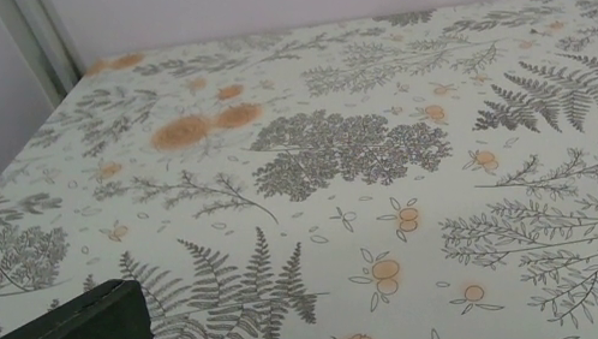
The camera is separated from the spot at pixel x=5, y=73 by 46.6 cm.
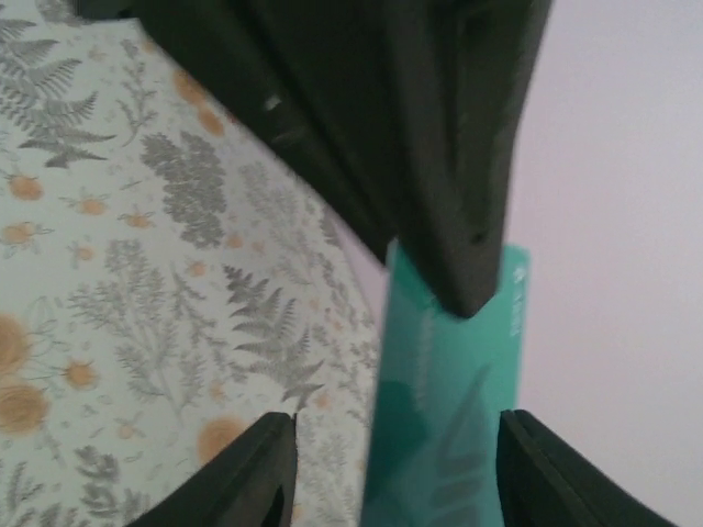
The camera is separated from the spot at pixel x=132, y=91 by 45.6 cm.
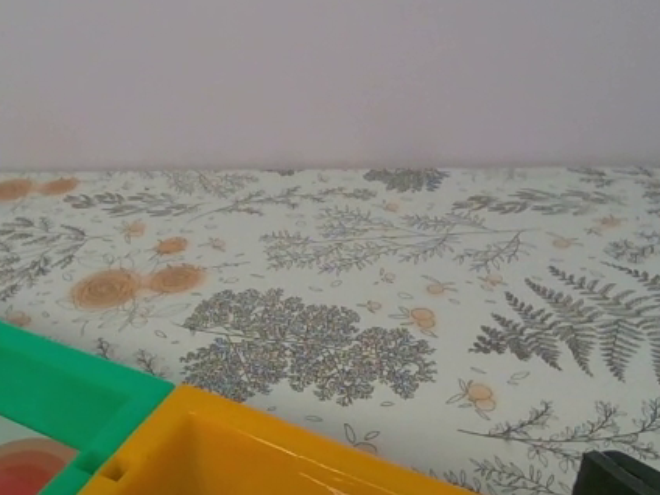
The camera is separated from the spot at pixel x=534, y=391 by 30.0 cm.
